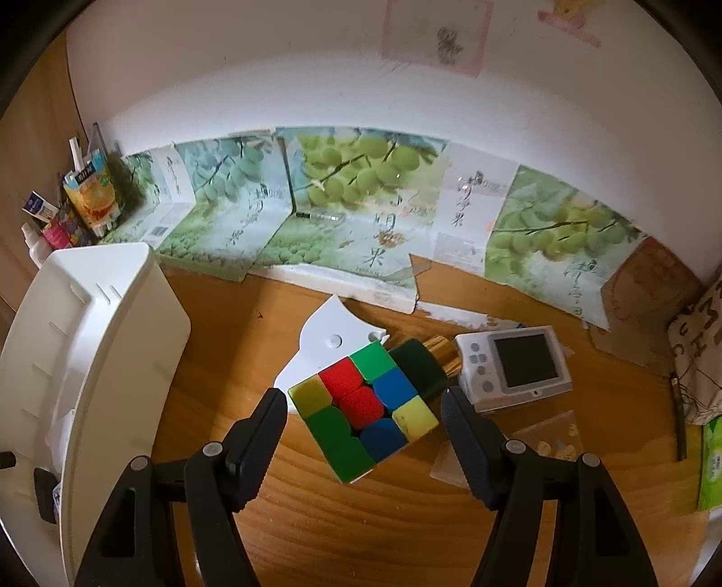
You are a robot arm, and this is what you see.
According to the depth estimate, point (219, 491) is 5.6 centimeters from the camera.
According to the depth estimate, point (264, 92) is 17.8 centimeters from the camera.
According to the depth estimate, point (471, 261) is 25.8 centimeters from the camera.
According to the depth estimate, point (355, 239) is 26.9 centimeters from the camera.
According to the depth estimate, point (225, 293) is 23.3 centimeters from the camera.
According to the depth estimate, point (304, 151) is 22.9 centimeters from the camera.
